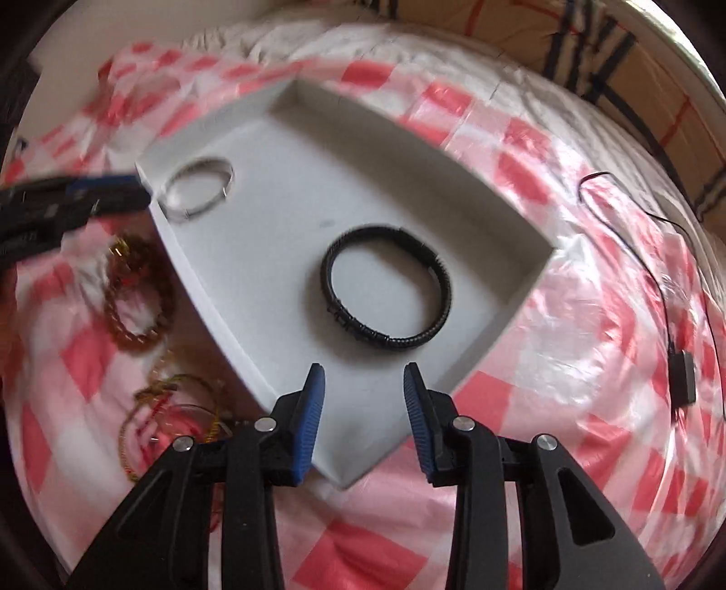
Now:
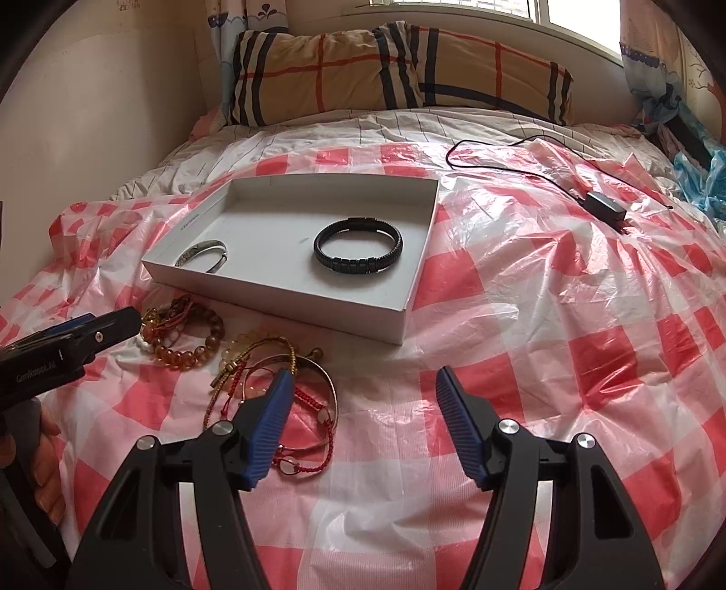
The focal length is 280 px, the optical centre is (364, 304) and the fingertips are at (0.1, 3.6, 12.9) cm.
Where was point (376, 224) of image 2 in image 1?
[432, 261]
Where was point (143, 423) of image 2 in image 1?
[78, 384]
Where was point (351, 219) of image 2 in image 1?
[403, 232]
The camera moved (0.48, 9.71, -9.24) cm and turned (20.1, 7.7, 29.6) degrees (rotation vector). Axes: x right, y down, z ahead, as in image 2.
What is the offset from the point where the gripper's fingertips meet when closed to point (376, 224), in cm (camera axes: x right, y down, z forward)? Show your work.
Same point in image 1: (432, 261)
Lens distortion: small
Without the rotation = (432, 261) rotated by (-20.1, -7.7, -29.6) degrees = (390, 338)
Shift in y = 338 - 224 = 114 px
Pixels from centre = 338 - 304 = 34 px
Depth = (focal length * move down - pixels from centre * move ahead) / shift = (280 * 9.71 - 34 * (-9.24)) / 114 = (2718.8 - (-314.16)) / 114 = 3032.96 / 114 = 26.6 cm
Right of the camera ≈ 1.2 cm
Down from the camera ≈ -7.8 cm
Offset = (right, down, depth) - fingertips = (1.2, -7.8, 26.6) - (0.1, 3.6, 12.9) = (1.1, -11.4, 13.7) cm
Would the fingertips close on that exact spot? no
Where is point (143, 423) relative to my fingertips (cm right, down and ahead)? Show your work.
Same point in image 1: (78, 384)
Lens distortion: too large to triangulate
Estimated depth ≈ 13.7 cm
Right of the camera ≈ -15.5 cm
Down from the camera ≈ 8.4 cm
Offset = (right, down, depth) - fingertips = (-15.5, 8.4, 13.7) - (0.1, 3.6, 12.9) = (-15.6, 4.8, 0.8) cm
Would the fingertips close on that exact spot? no
